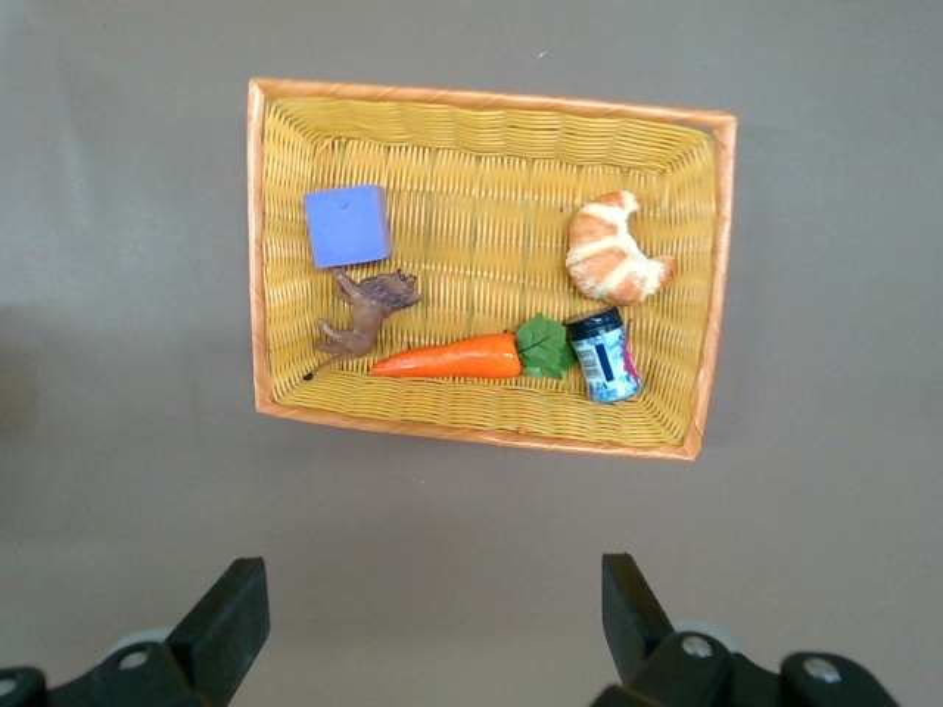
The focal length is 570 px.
how far is the hand from the brown wicker basket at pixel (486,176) at the finger tips
A. 1896 mm B. 418 mm C. 4036 mm D. 890 mm
B
Fingertips: closer than 600 mm to the block?
A. No B. Yes
B
Which horizontal and vertical shift centers the end effector on the carrot at pixel (489,354)?
A. left by 27 mm; down by 21 mm B. right by 27 mm; down by 21 mm C. left by 27 mm; up by 21 mm D. right by 27 mm; up by 21 mm
D
Compute the distance from the fingertips to the croissant.
A. 217 mm B. 365 mm
B
